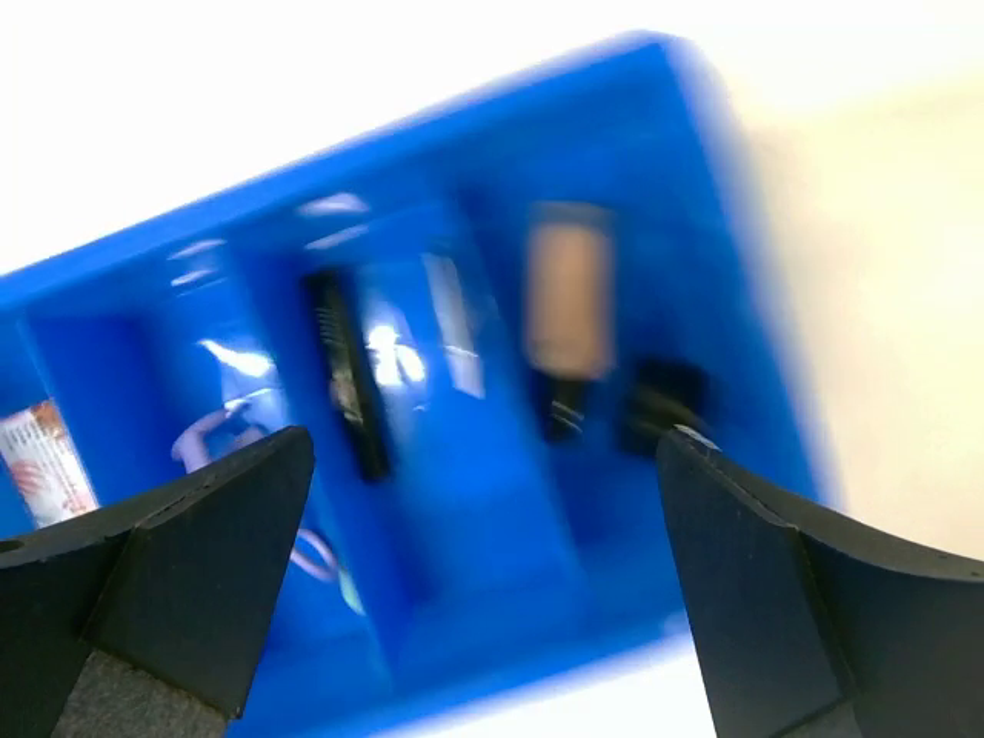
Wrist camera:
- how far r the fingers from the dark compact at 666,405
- I estimate 11.2 cm.
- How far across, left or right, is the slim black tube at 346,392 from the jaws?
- It comes to 6.7 cm to the left.
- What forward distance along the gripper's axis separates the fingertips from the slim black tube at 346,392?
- Approx. 8.5 cm.
